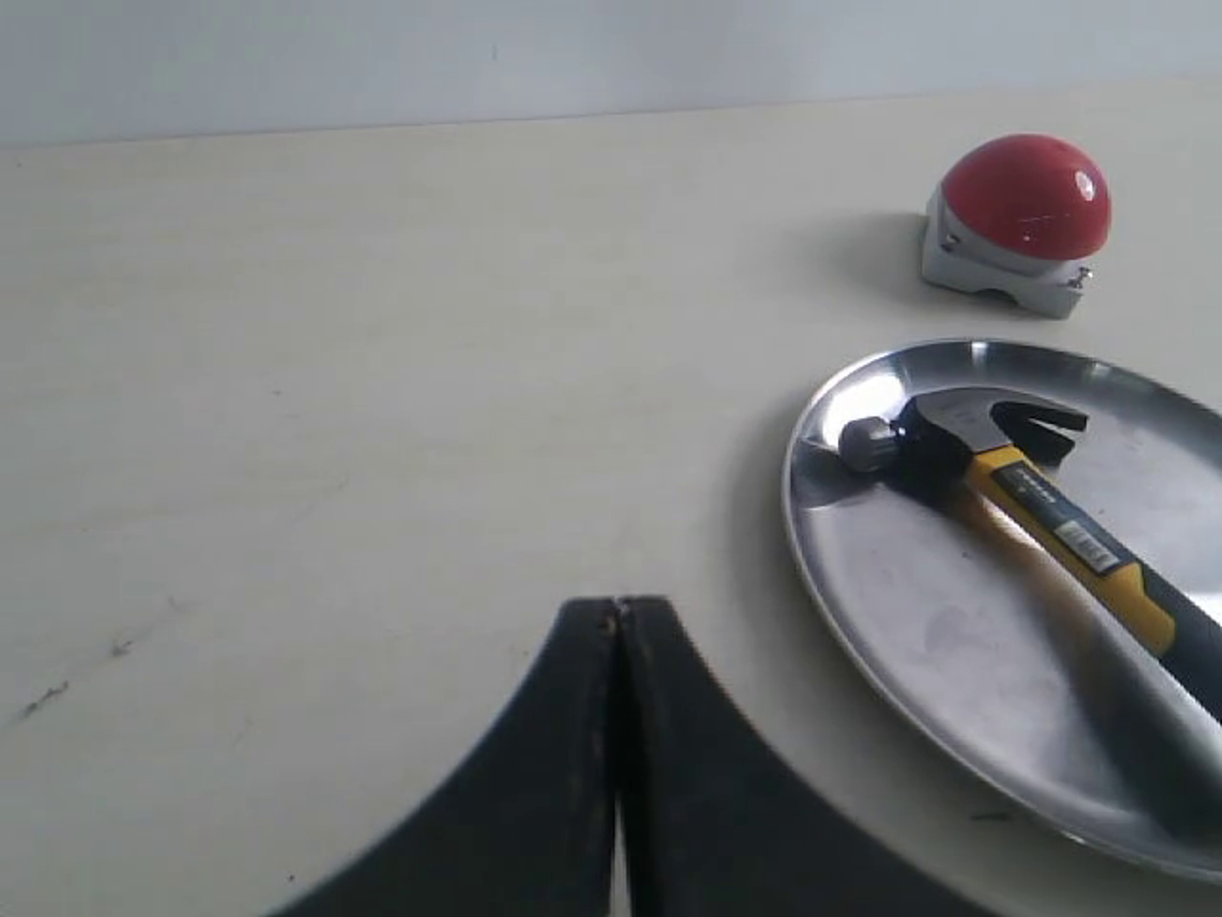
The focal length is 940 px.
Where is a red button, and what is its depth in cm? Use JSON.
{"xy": [1028, 191], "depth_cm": 50.9}
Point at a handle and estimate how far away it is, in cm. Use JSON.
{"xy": [1156, 612], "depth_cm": 31.6}
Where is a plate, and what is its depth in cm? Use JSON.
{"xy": [957, 616], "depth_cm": 36.5}
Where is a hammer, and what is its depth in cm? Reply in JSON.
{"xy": [951, 434], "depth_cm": 40.1}
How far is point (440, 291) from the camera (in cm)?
47.7
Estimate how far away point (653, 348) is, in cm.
46.5
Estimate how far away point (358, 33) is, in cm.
54.8
